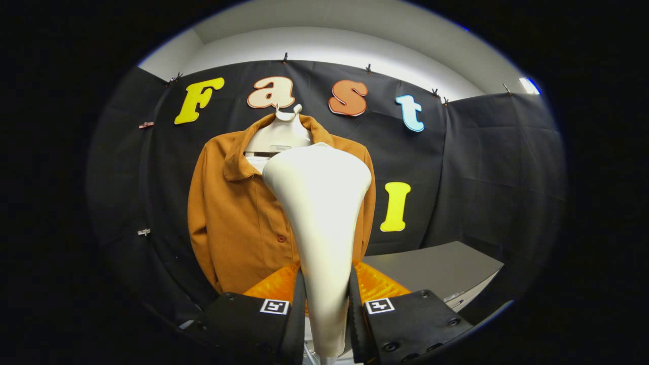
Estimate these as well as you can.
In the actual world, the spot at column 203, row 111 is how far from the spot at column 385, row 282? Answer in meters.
0.955 m

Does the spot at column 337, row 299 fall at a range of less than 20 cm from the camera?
Yes.

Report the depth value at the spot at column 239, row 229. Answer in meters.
That's 0.294 m.

